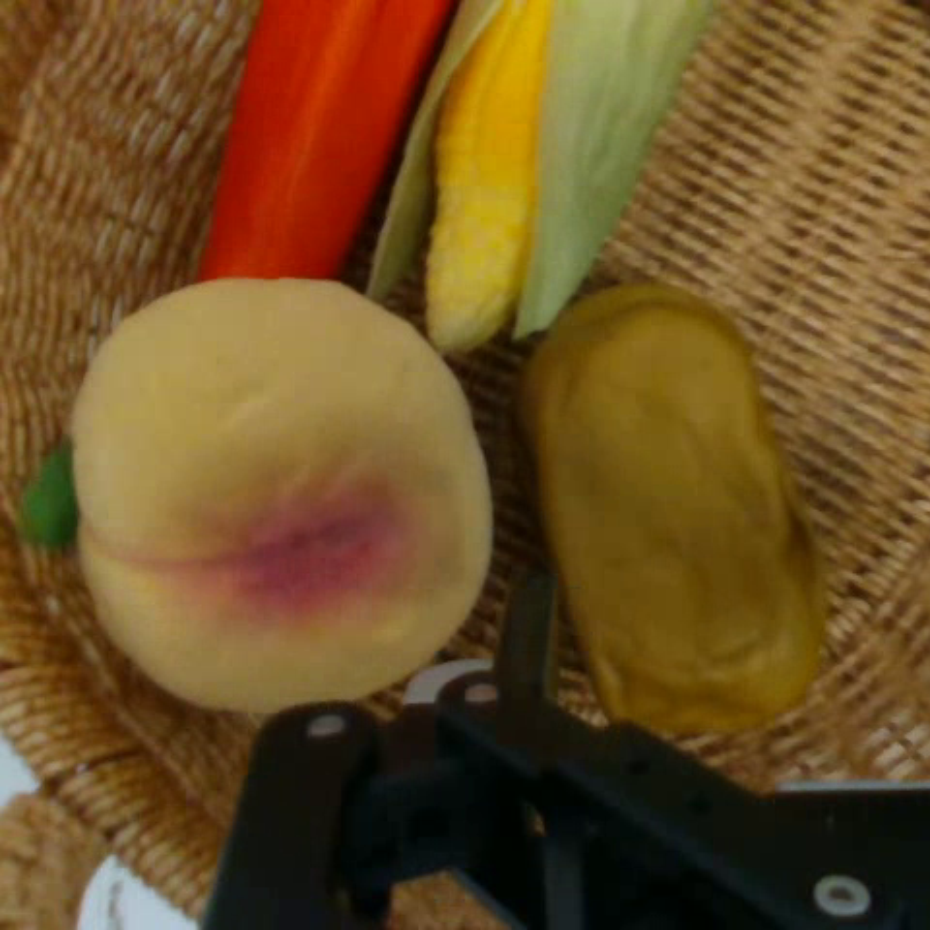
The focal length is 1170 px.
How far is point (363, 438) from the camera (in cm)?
19.8
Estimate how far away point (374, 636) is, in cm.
20.0
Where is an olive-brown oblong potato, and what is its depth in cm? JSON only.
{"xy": [671, 506], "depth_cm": 24.5}
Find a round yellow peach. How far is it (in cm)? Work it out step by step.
Position in the image: (281, 487)
Edge pixels: (78, 506), (488, 485)
Span in pixels = sqrt((488 - 78)^2 + (506 - 485)^2) = 411 px
Real span: about 6.7 cm
Depth = focal length * real span / span in pixels = 1170 * 6.7 / 411 = 19.1 cm
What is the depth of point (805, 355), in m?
0.285
